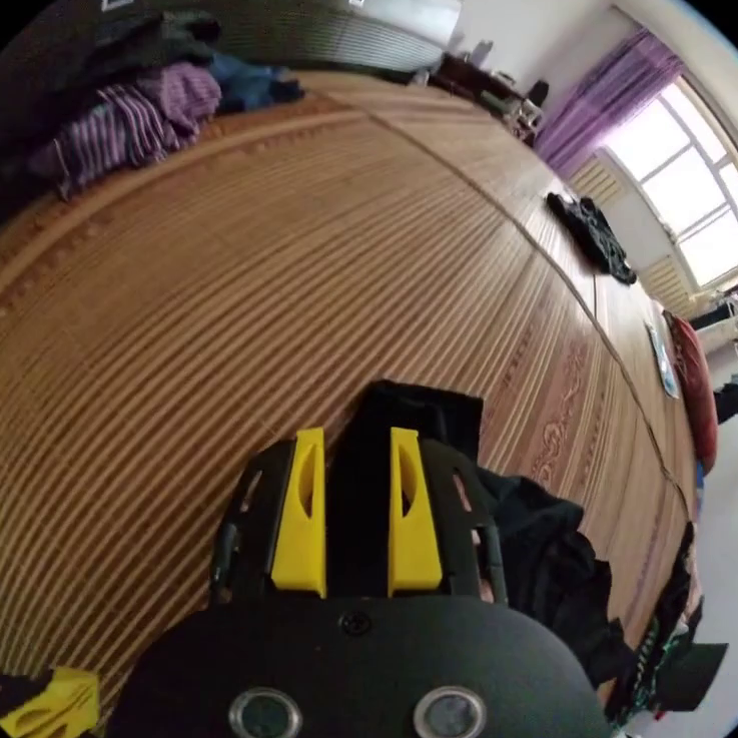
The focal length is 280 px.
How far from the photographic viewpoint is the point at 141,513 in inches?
3.06

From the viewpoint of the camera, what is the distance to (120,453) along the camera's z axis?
8.2 cm

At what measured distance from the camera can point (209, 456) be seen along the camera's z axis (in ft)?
0.316

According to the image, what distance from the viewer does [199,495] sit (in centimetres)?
9.2

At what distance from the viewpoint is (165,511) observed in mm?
82

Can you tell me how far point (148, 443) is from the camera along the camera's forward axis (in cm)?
8.9
